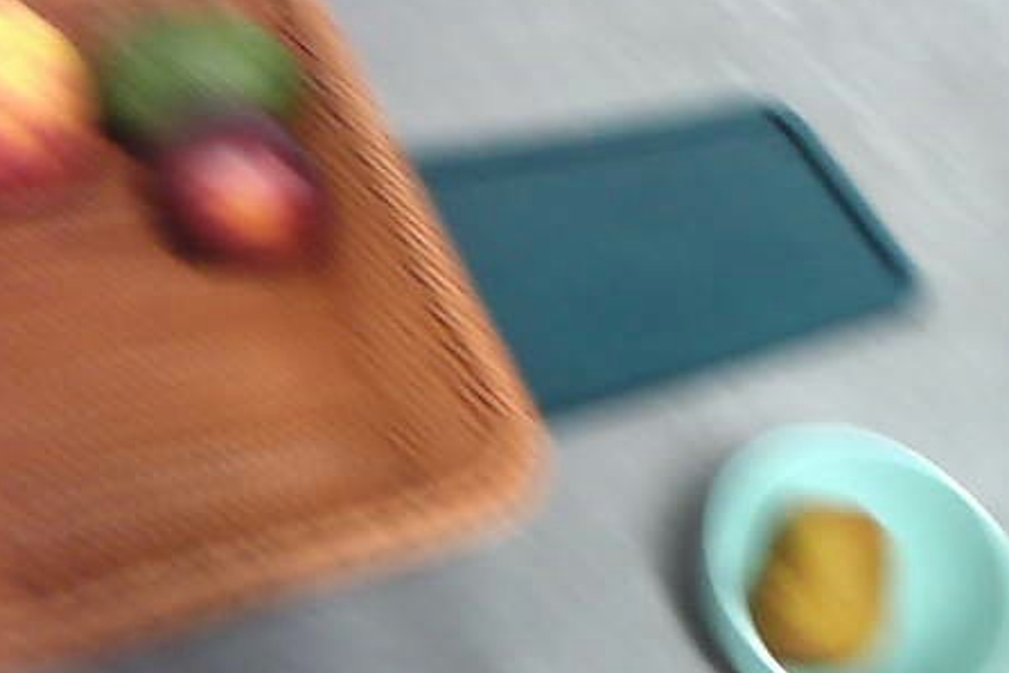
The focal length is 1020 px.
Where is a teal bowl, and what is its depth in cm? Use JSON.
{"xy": [964, 640], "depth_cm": 39.2}
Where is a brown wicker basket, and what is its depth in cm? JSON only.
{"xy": [168, 441], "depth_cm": 36.6}
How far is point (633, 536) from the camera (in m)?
0.413
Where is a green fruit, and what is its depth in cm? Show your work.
Pixel: (186, 64)
Edge pixels: (103, 89), (289, 52)
Span in the image = √((289 - 103)² + (89 - 52)²) = 190 px
Real span ≈ 7.1 cm
Distance = focal length × real span / span in the image = 1020 × 7.1 / 190 = 38.1 cm
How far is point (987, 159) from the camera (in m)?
0.623
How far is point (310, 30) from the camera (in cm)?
42.2
